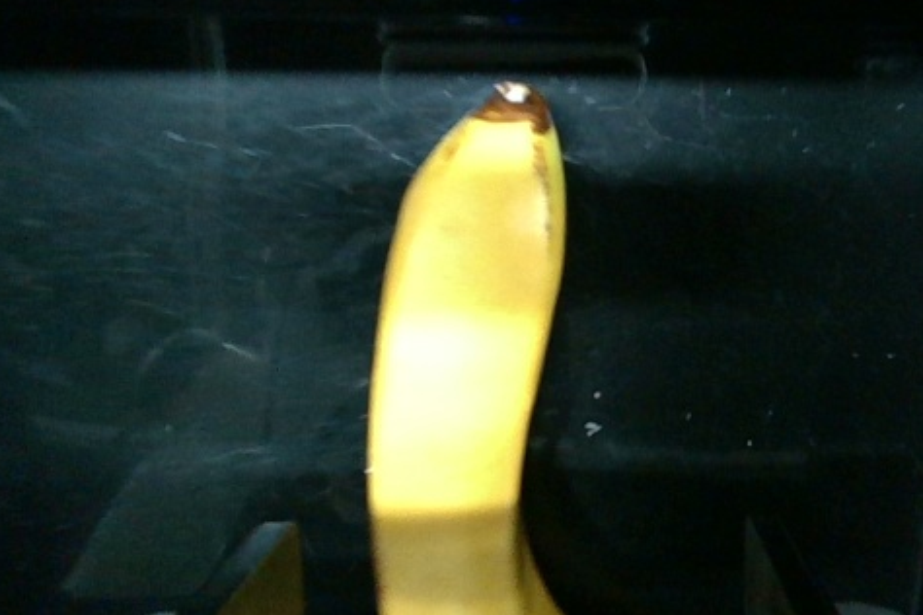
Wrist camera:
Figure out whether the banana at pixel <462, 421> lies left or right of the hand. left
